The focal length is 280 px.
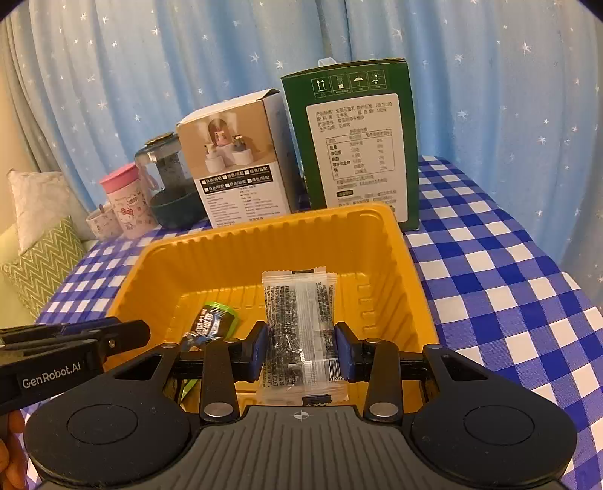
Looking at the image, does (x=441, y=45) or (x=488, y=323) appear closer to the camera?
(x=488, y=323)

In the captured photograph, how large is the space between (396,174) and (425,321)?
18.5 cm

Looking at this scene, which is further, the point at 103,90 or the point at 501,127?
the point at 103,90

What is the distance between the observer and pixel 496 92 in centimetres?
40.6

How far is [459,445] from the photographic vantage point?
0.040 m

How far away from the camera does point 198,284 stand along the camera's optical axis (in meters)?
0.312

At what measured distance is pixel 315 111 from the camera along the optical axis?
0.804 feet

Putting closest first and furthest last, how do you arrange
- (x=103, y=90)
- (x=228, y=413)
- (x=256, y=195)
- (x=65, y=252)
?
(x=228, y=413), (x=256, y=195), (x=103, y=90), (x=65, y=252)

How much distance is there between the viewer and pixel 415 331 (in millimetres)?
155

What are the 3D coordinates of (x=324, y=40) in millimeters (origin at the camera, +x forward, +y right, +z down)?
(437, 47, -442)

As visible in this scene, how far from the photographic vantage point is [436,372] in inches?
2.70

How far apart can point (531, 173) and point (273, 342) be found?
705 mm

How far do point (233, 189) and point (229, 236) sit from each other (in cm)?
14.1

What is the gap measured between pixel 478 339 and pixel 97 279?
55.8cm

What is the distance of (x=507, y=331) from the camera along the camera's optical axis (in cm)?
19.4

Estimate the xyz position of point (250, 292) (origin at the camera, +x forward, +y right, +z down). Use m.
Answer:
(0.298, -0.054, 0.034)

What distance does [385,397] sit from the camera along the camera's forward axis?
0.201 feet
